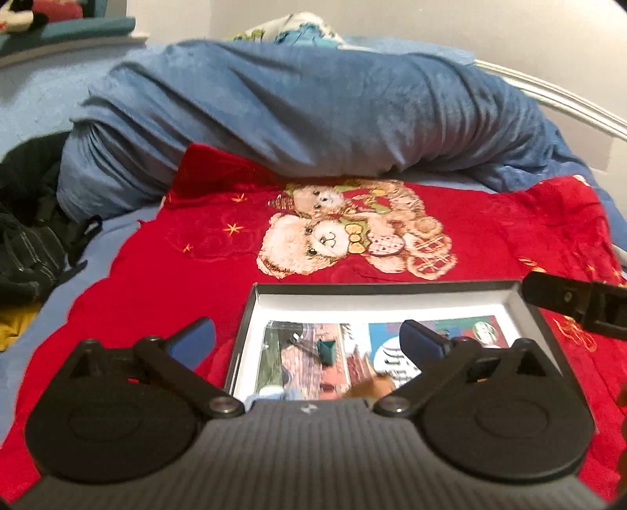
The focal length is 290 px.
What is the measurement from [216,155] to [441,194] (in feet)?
1.476

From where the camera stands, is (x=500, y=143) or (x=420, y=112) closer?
(x=420, y=112)

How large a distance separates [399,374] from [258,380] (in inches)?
5.12

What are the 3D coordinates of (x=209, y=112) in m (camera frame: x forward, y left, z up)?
(0.441, 0.173, 0.234)

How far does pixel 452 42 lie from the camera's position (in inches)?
30.34

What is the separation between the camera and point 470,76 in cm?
46.3

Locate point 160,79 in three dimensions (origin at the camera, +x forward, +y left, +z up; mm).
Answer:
(419, 274, 310)

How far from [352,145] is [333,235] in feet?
0.624

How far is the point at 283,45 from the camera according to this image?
475 millimetres

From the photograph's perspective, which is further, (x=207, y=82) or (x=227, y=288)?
(x=207, y=82)

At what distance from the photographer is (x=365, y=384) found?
0.197m

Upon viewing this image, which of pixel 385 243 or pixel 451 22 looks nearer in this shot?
pixel 385 243

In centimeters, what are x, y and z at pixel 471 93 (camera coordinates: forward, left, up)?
(47.6, -33.7, 32.4)

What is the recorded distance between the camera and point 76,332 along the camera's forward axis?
0.811 ft

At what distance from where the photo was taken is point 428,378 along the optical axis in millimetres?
70

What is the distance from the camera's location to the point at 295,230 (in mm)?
446

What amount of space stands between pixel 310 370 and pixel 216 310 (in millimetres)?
129

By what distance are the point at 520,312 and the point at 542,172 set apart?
548 mm

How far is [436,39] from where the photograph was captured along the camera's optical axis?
0.786m

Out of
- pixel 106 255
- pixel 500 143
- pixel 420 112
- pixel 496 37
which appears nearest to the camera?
pixel 106 255

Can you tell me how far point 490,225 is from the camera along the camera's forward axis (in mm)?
464

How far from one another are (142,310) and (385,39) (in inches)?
43.57

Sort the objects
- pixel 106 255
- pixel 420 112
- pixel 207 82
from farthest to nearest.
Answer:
pixel 420 112 → pixel 207 82 → pixel 106 255
